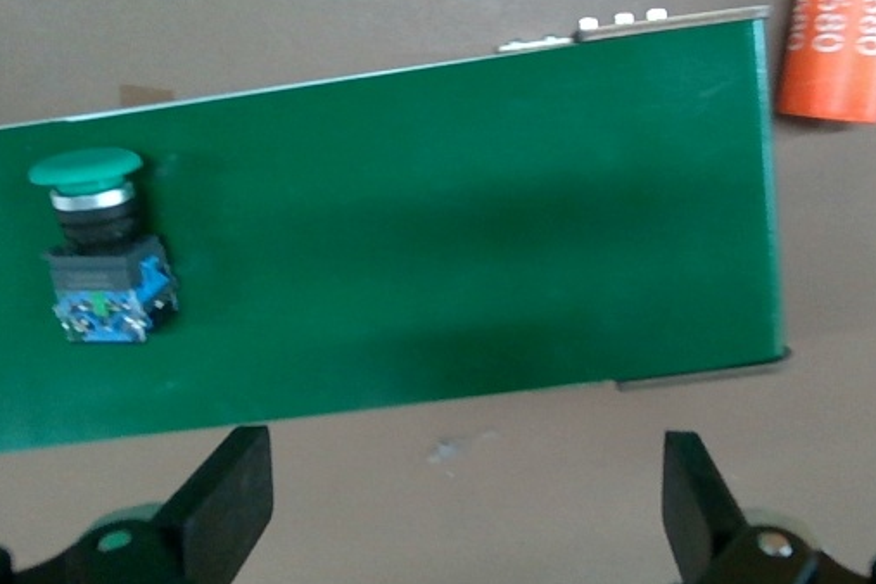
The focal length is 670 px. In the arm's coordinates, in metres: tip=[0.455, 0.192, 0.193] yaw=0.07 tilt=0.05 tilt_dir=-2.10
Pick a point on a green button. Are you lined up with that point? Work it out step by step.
Green button: at (95, 168)
Where the gripper would land: (499, 293)
Error right in the image ~ -0.163 m
Error up in the image ~ 0.060 m
Image right, in the arm's axes = (cos(yaw), sin(yaw)) = (cos(0.07), sin(0.07)) = (0.998, 0.070)
Image up, in the arm's axes = (-sin(yaw), cos(yaw)) = (-0.070, 0.998)
Move = error right * image right + error up * image up = -0.163 * (0.998, 0.070) + 0.060 * (-0.070, 0.998) = (-0.167, 0.048) m
Goal = tip + move = (0.455, 0.192) + (-0.167, 0.048) = (0.288, 0.240) m
Length of the move = sqrt((-0.167)**2 + 0.048**2) = 0.174 m
Lined up (within 0.02 m)? 0.174 >= 0.02, so no
